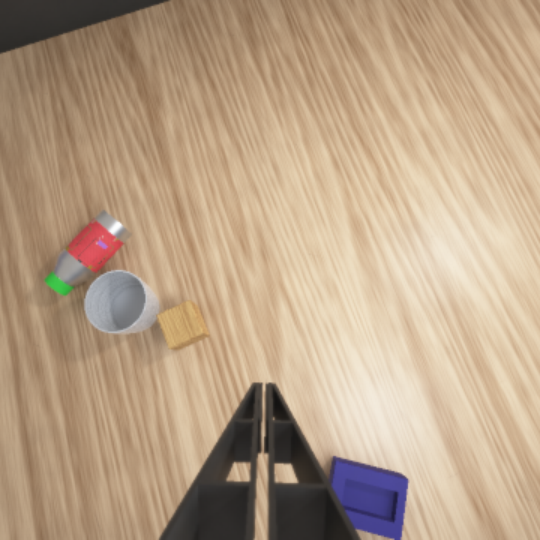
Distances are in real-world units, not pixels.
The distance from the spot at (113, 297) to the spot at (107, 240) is 3 inches.
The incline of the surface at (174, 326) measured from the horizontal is 0 deg.
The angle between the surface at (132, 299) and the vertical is 90 deg.
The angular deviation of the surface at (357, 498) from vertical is 89 deg.
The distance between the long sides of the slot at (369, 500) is 1 inch.
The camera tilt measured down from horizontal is 76 deg.
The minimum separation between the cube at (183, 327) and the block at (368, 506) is 7 inches.
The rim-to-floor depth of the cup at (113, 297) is 2 inches.
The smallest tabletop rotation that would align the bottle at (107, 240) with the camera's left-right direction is 50 deg.
